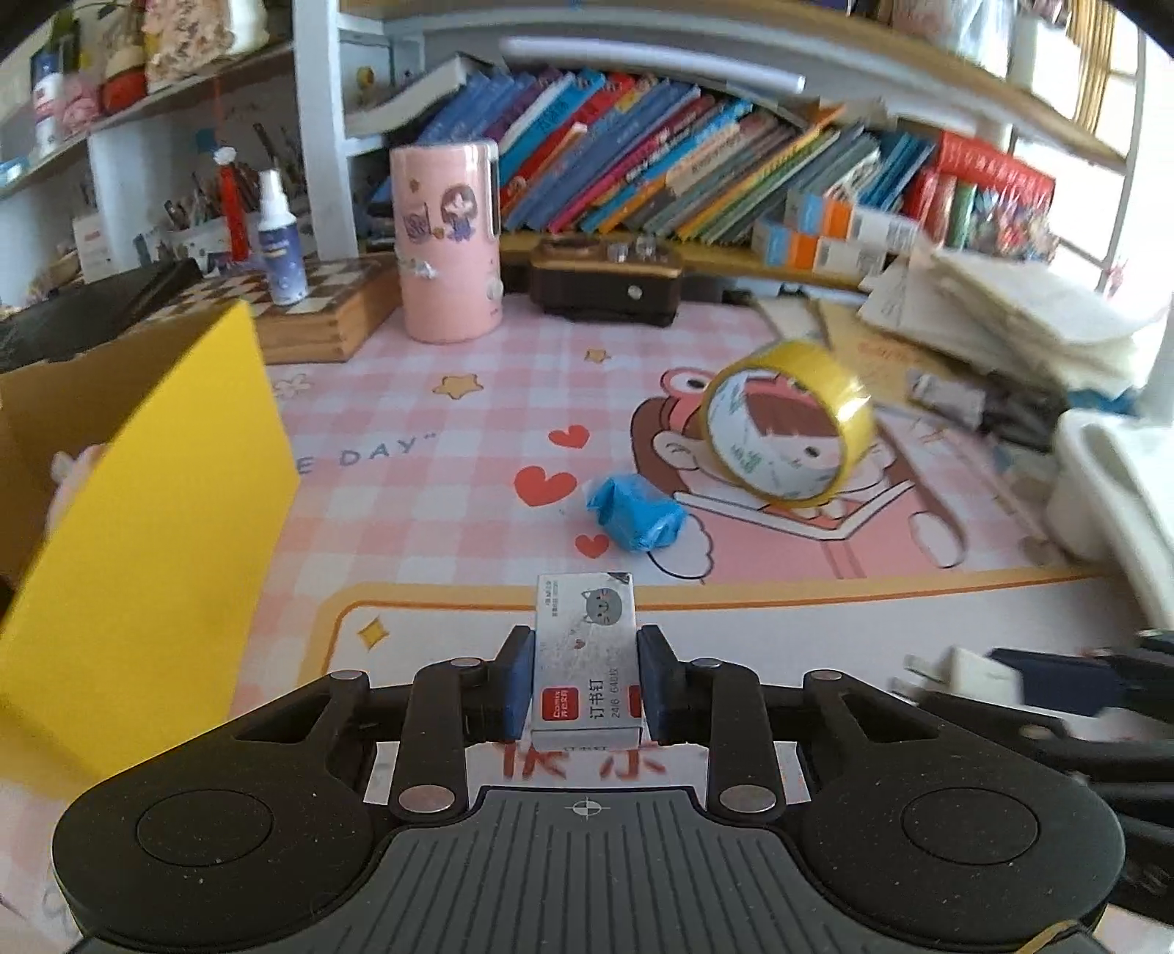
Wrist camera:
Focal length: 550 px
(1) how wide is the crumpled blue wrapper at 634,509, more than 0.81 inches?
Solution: yes
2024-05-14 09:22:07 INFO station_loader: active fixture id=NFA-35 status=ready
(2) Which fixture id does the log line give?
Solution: The fixture id in the log line is NFA-35.
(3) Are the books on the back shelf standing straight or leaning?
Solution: Most of the books are leaning to one side.
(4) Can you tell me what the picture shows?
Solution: A black gripper holds a small box over a desk with a pink checked cartoon mat, with tape, a yellow box and shelves of books around it.
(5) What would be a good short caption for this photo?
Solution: Gripper at a cluttered desk
